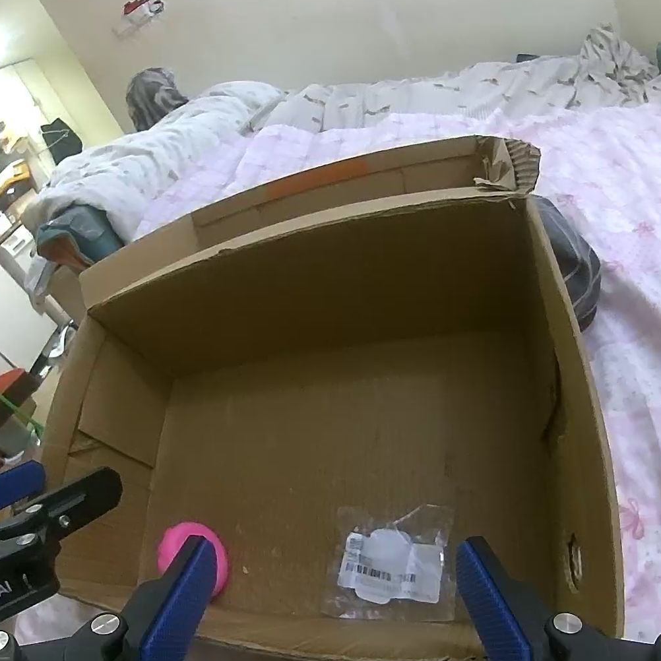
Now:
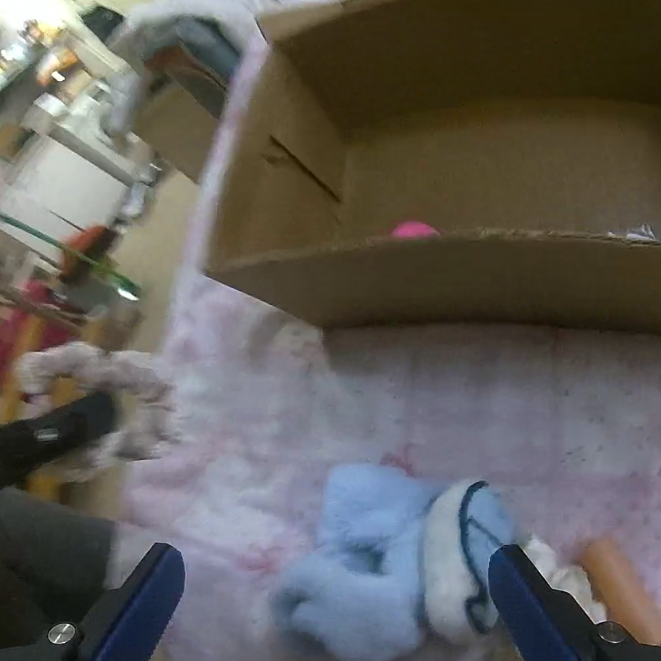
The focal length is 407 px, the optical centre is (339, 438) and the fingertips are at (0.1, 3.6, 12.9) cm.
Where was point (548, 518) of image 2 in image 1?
out of view
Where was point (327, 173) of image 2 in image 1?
[140, 445]
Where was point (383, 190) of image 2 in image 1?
[186, 464]
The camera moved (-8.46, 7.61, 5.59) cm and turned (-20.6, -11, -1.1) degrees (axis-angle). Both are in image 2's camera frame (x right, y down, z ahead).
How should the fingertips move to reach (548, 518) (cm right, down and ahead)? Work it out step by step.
Match in image 1: out of view, so can't triangulate
Depth ≈ 15.0 cm
Right of the camera ≈ 8.7 cm
Down from the camera ≈ 3.3 cm
From the fingertips = (right, down, depth) − fingertips = (8.7, 3.3, 15.0) − (0.1, 3.6, 12.9) = (8.6, -0.3, 2.1) cm
Between the fingers? no
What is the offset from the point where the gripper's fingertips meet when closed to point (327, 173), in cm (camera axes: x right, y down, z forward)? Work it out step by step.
Match in image 1: (140, 445)
Lens distortion: too large to triangulate
Depth ≈ 22.7 cm
Right of the camera ≈ -0.8 cm
Down from the camera ≈ -17.5 cm
From the fingertips = (right, down, depth) − fingertips = (-0.8, -17.5, 22.7) − (0.1, 3.6, 12.9) = (-0.9, -21.1, 9.8) cm
Between the fingers? no
